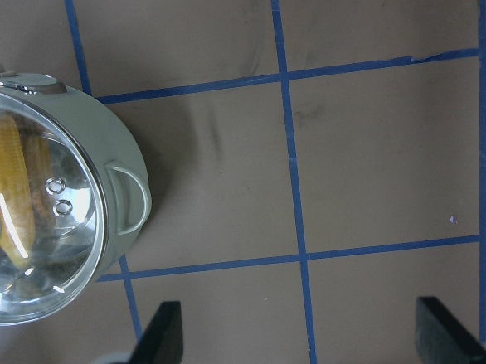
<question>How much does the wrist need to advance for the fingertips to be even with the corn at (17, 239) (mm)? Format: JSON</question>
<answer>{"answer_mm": 260}</answer>
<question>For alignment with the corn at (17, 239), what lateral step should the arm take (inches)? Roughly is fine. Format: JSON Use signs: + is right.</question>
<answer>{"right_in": -11}</answer>
